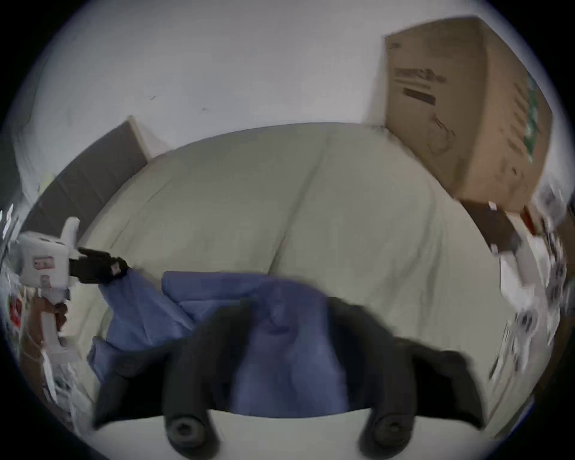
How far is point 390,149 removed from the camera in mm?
457

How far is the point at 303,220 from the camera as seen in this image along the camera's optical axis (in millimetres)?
287

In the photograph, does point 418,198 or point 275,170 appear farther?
point 275,170

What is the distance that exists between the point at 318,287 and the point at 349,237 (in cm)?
9.6

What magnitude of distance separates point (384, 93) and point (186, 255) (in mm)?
1000

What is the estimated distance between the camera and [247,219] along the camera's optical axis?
1.002 feet

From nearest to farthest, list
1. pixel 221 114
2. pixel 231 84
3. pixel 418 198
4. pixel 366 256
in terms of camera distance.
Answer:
1. pixel 366 256
2. pixel 418 198
3. pixel 231 84
4. pixel 221 114

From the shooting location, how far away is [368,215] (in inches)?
10.99

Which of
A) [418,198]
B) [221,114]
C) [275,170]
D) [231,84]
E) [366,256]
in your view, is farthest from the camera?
[221,114]

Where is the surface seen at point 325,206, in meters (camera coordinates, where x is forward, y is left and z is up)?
(0.304, -0.070, 0.043)

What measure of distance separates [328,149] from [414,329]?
1.610 ft

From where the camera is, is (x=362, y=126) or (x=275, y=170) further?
(x=362, y=126)

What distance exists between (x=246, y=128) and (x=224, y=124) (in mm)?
127

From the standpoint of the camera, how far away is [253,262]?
0.799 feet

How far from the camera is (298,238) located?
10.41 inches

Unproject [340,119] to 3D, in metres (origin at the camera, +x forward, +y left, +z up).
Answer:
(0.702, -0.263, 0.548)

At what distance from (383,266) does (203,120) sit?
104.2cm

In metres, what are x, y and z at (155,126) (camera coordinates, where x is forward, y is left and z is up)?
(0.741, 0.851, 0.670)

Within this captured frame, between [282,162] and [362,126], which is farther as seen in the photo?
[362,126]

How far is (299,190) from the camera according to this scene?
345 mm

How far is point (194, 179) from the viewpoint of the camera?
0.46 metres

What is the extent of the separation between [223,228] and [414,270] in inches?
12.73

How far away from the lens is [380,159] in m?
0.41
